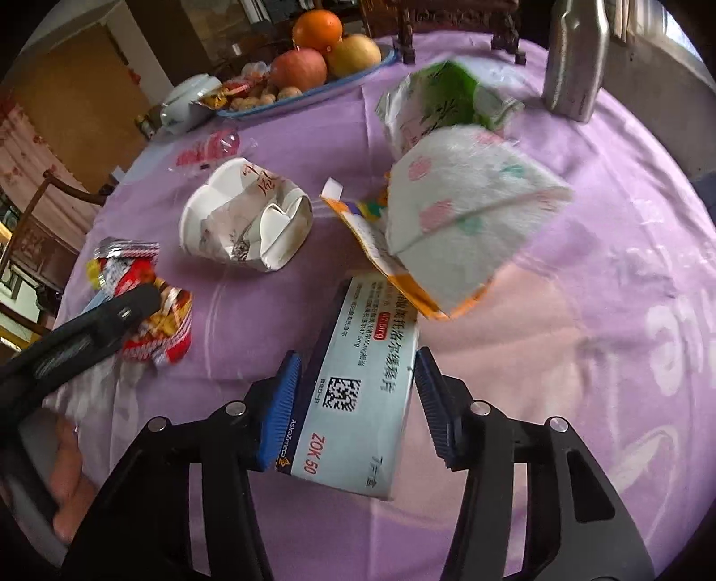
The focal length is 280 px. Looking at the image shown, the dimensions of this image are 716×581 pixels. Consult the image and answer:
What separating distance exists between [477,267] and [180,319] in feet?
0.59

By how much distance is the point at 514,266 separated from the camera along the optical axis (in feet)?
0.47

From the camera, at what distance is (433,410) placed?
0.282ft

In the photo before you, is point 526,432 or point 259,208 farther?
point 259,208

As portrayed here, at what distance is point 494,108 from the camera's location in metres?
0.13

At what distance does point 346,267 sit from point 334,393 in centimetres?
8.5

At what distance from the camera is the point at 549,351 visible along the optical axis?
0.12 meters

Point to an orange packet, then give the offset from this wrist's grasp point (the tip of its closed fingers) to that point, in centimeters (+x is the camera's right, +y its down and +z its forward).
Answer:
(371, 242), offset (0.5, -5.8, 0.4)

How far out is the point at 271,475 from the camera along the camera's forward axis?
0.386 ft

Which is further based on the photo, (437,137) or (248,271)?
(248,271)

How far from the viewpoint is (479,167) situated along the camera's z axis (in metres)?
0.11

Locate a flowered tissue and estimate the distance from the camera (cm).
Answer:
[465, 215], 10.2 cm

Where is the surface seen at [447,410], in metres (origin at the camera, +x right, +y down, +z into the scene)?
(0.027, 0.039, 0.076)

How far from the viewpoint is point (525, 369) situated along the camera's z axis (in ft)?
0.39

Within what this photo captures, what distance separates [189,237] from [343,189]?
12.1 cm

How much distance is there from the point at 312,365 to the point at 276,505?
0.289 ft

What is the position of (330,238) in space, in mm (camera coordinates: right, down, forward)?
(-19, -31, 181)

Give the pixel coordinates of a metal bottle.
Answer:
(577, 58)

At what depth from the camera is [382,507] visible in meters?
0.10
